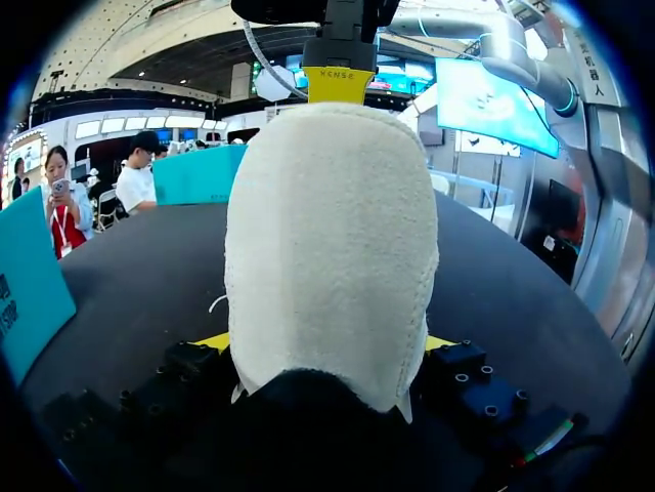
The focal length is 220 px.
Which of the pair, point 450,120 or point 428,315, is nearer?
point 428,315

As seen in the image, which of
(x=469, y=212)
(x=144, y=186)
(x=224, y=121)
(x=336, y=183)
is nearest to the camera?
(x=336, y=183)

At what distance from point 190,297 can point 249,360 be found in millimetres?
142

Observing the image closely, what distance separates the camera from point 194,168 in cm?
43.8

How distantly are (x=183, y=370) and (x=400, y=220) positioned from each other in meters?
0.084

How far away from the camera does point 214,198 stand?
0.469 m

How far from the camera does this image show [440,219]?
0.410 m

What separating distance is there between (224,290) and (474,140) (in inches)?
185.93

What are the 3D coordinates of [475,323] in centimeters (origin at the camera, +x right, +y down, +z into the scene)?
(12.6, 6.1, 14.4)

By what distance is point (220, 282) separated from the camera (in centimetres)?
19.0

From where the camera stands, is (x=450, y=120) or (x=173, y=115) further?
(x=173, y=115)

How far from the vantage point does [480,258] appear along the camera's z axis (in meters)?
0.252

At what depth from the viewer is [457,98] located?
1.104m

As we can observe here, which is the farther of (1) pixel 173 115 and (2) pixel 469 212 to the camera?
(1) pixel 173 115

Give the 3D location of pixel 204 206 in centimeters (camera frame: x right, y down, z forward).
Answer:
(-28.9, -10.6, 45.1)

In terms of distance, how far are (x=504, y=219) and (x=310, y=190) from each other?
83.51 inches

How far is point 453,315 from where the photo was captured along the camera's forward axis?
155mm

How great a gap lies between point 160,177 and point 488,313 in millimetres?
743

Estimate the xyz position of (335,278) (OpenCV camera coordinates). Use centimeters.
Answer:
(0.2, 0.7, 5.2)

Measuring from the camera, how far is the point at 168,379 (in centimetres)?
4.9

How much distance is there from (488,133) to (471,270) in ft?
5.162

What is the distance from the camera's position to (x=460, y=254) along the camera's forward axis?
262 mm

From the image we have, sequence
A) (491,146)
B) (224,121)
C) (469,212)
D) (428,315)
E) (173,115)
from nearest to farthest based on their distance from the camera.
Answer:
(428,315) < (469,212) < (491,146) < (173,115) < (224,121)
